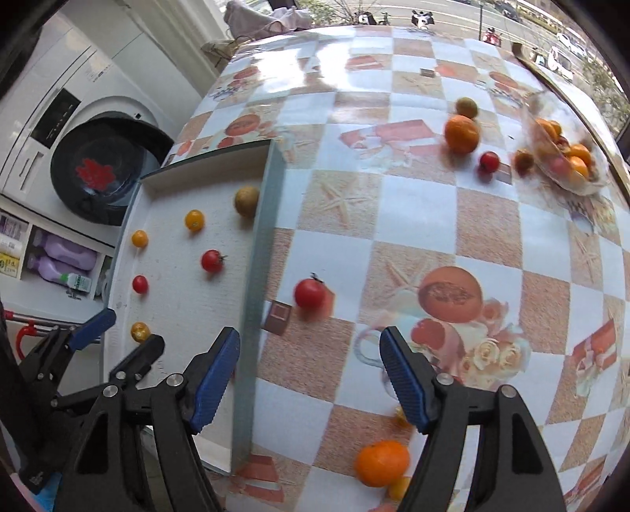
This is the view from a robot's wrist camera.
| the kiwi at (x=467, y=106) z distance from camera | 17 cm |
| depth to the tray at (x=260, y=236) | 18 cm |
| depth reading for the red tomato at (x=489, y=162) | 15 cm |
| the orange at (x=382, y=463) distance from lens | 11 cm |
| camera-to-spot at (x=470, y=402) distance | 6 cm |
